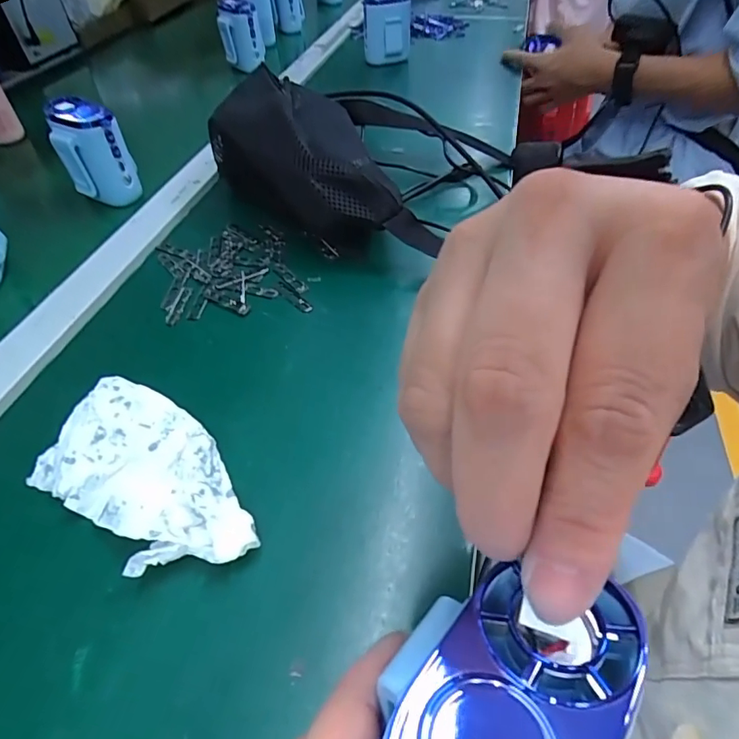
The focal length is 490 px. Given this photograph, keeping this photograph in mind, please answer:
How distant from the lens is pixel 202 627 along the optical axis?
22.1 centimetres

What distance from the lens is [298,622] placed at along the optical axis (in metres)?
0.221

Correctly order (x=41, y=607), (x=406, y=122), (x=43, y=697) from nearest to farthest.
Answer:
(x=43, y=697) → (x=41, y=607) → (x=406, y=122)

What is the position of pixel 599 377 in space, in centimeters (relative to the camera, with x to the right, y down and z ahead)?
(4.5, 0.2, 9.5)

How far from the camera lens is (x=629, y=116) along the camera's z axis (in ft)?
2.197

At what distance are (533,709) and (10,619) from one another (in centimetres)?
24.2

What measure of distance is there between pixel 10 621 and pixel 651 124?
0.839 metres

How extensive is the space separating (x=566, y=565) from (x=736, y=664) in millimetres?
106

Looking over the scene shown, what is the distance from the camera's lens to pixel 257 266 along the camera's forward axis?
1.312 ft

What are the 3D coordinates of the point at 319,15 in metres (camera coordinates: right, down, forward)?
(-0.108, -0.766, 1.056)

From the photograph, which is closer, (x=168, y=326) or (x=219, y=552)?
(x=219, y=552)

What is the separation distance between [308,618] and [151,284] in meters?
0.288

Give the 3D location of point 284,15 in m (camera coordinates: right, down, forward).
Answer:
(-0.152, -0.637, 0.878)

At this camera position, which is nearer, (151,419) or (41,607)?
(41,607)

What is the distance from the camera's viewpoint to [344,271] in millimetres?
402

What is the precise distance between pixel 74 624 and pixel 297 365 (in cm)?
18.4

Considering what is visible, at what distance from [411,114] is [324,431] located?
0.367 meters

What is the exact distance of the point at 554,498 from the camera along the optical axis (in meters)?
0.100

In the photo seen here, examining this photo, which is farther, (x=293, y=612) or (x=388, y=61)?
(x=388, y=61)

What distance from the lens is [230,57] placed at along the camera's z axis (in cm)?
74.6

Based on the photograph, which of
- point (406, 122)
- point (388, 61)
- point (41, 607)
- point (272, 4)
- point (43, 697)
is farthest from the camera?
point (272, 4)

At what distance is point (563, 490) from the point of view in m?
0.099

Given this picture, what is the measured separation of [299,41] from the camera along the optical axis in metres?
0.905
